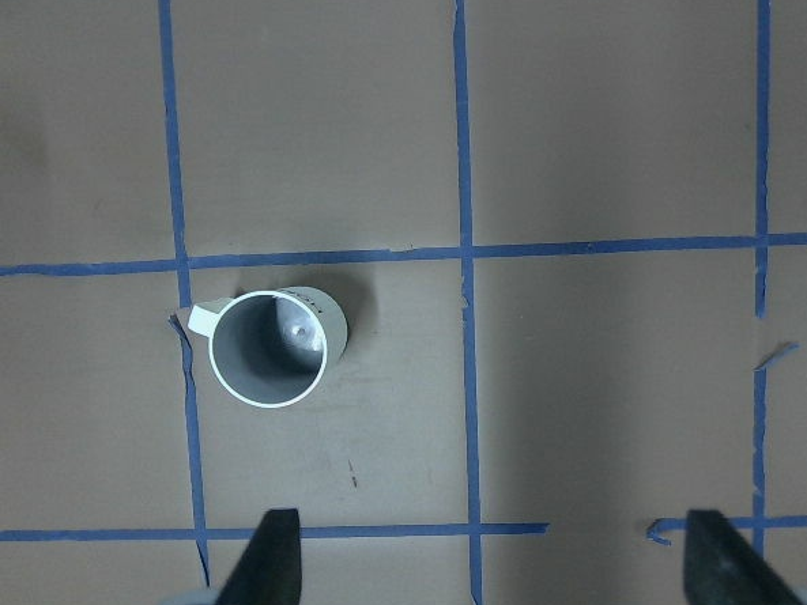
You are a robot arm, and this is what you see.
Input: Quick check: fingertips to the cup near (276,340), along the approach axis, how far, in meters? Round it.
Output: approximately 0.38 m
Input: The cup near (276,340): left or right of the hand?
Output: left
